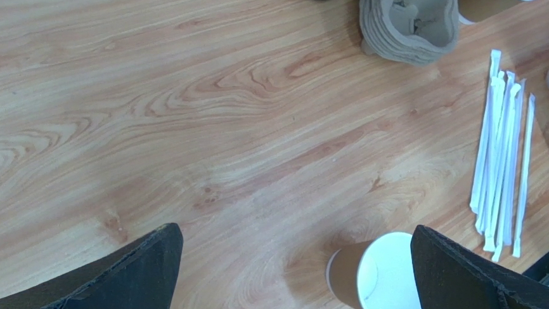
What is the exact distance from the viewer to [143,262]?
0.113 metres

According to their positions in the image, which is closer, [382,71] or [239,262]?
[239,262]

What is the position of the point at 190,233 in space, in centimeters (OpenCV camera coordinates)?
(-8.1, 7.7, 39.9)

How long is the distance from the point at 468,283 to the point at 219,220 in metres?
0.333

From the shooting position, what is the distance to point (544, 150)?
1.908ft

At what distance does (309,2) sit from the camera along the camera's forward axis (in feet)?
1.618

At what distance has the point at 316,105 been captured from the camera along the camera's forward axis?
0.471 meters

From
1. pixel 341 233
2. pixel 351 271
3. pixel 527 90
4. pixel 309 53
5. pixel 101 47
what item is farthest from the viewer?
pixel 527 90

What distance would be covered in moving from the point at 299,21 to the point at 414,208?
0.260m

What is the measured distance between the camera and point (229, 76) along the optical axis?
44.4 cm

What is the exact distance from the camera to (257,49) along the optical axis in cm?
46.0

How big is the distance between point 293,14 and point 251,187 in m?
0.206

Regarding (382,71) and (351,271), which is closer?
(351,271)

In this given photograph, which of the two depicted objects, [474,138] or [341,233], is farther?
[474,138]

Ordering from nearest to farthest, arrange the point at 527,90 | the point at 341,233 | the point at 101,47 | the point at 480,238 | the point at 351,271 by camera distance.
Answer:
the point at 351,271
the point at 101,47
the point at 341,233
the point at 480,238
the point at 527,90

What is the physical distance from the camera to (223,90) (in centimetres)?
43.8

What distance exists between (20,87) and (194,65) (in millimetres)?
156

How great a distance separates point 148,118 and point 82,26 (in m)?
0.104

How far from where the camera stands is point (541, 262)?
1.789 ft

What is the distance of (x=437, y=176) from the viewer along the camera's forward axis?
509 mm

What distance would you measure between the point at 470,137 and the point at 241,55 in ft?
1.050

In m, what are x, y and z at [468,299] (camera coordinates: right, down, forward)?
(0.047, 0.035, 0.095)

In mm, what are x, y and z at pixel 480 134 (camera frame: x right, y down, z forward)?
(280, -27, 545)
